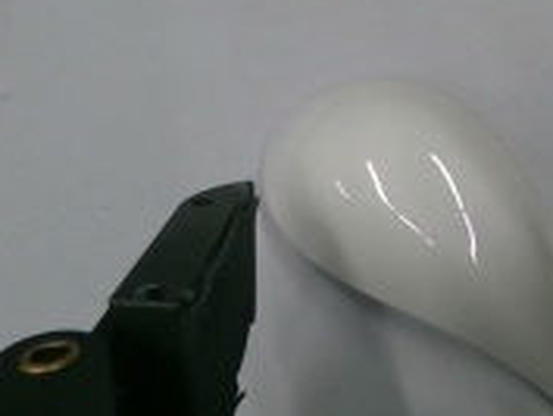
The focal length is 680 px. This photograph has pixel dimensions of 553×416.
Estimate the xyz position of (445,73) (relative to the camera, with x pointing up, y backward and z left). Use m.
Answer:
(0.029, -0.141, -0.036)

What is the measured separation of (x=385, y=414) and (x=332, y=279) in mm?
26

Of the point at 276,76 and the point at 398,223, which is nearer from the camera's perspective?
the point at 398,223

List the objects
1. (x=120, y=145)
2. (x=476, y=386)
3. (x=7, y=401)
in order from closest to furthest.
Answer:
(x=7, y=401)
(x=476, y=386)
(x=120, y=145)

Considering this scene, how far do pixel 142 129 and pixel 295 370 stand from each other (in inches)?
2.36

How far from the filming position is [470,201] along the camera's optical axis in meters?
0.121

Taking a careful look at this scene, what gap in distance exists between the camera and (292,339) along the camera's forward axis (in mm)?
124

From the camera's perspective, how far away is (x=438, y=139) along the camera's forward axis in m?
0.127

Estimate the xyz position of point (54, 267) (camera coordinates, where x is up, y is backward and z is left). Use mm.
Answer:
(-11, -136, 42)

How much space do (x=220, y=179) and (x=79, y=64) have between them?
44mm

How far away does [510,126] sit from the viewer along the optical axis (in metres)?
0.134

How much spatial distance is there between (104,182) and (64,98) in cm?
2.3

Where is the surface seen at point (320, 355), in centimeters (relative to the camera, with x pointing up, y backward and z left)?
(-2.6, -12.3, -0.8)

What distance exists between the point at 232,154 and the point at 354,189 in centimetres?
2.8

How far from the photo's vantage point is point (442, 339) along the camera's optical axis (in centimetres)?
12.0

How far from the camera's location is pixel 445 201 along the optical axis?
0.122 meters

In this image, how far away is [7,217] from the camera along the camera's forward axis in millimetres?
142

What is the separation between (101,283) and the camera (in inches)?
5.27

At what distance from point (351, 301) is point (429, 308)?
1.5cm

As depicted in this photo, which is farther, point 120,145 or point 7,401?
point 120,145

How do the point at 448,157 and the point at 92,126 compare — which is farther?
the point at 92,126

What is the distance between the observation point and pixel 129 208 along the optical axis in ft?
0.456

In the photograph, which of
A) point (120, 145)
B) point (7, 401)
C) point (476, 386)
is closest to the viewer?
point (7, 401)
